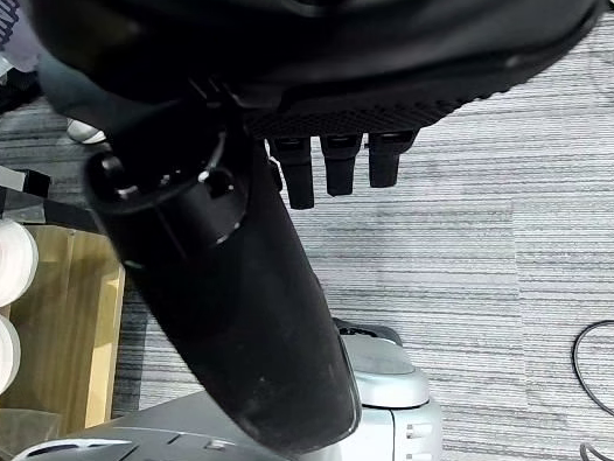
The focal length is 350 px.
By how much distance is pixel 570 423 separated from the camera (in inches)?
19.64

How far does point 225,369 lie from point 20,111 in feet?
3.22

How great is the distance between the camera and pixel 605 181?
547 mm

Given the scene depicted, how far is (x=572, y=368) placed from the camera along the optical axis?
51.0 cm

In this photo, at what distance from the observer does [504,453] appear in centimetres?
50.7

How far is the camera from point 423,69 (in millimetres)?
50

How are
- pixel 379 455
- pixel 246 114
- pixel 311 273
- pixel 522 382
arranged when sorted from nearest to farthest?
pixel 246 114, pixel 311 273, pixel 379 455, pixel 522 382

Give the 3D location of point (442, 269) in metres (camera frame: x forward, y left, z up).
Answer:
(0.563, -0.213, -0.060)

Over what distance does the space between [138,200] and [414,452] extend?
0.27 m

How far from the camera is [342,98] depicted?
0.184 feet

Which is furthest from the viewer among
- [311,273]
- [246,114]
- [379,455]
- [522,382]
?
[522,382]

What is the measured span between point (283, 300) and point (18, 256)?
1.309 ft

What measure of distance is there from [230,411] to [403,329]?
1.665 feet

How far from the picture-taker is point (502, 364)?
0.53 m

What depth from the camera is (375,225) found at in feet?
1.95

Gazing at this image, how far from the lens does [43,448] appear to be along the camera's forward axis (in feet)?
0.53

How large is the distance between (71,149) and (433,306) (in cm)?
76.8

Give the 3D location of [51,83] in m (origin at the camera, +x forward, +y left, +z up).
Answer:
(0.052, 0.038, 0.022)

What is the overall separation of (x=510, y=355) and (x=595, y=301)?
0.470 feet

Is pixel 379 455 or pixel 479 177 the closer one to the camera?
pixel 379 455

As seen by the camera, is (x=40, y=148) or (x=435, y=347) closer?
(x=435, y=347)

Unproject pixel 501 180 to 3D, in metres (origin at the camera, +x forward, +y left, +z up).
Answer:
(0.575, -0.312, 0.081)

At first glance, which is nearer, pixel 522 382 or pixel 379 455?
pixel 379 455
